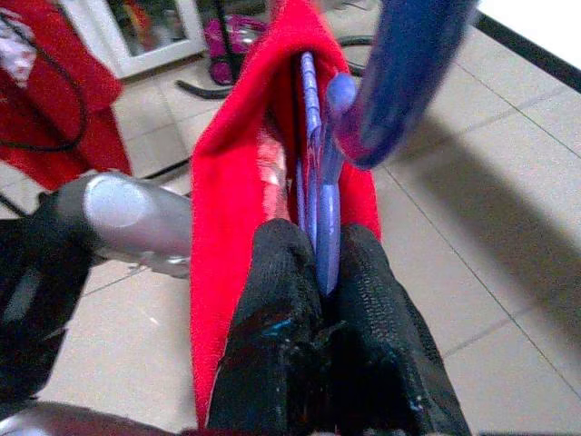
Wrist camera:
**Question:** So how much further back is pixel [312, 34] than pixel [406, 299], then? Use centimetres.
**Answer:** 5.4cm

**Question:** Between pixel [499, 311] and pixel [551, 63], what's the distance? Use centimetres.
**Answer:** 75.0cm

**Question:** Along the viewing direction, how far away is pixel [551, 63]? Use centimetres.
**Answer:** 31.0cm

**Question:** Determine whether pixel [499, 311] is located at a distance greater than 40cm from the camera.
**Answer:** yes

